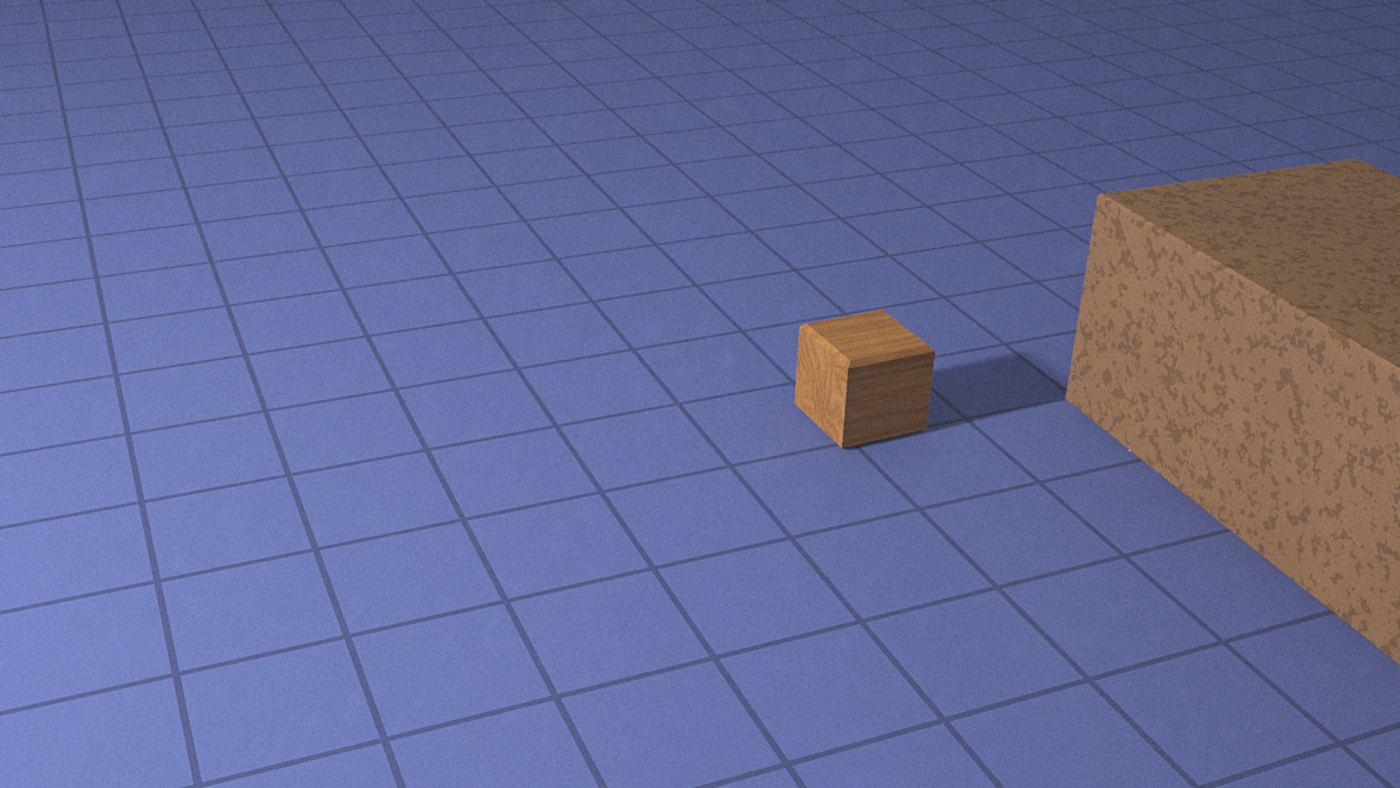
Q: Find the depth of the cube at column 863, row 378.
A) 21.9 cm
B) 41.8 cm
A: B
Q: Measure point column 1360, row 67 to point column 1185, row 481, straight line.
A) 45.5 cm
B) 80.3 cm
A: A
Q: How far is point column 1397, row 657 from me, looking through this camera?
A) 18.2 cm
B) 34.9 cm
A: B
Q: How far does point column 1185, row 481 lie from the point of view of this shot?
A) 88.8 cm
B) 40.9 cm
C) 130.7 cm
D) 60.3 cm
A: B
Q: Which object, point column 277, row 120 or point column 232, row 629, has more distance to the camera?
A) point column 277, row 120
B) point column 232, row 629
A: A
Q: Checking: how far is point column 1170, row 401 from my camera right now?
A) 19.4 cm
B) 41.0 cm
C) 9.1 cm
A: B
